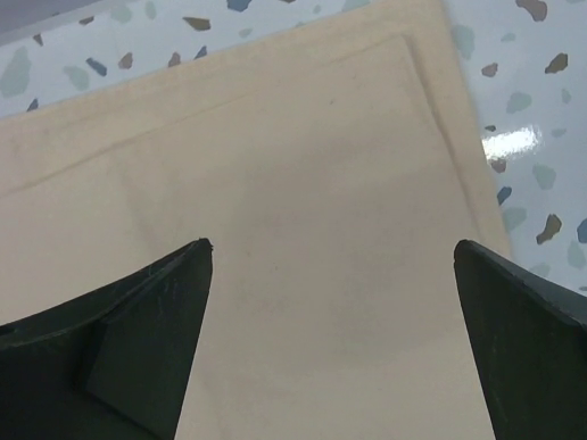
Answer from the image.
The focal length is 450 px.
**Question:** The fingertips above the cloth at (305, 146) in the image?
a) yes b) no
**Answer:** b)

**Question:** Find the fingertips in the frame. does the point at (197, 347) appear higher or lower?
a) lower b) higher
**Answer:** a)

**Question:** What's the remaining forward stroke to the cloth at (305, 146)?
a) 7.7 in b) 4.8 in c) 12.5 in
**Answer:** b)

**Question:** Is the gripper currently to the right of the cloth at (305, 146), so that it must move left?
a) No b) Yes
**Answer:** b)

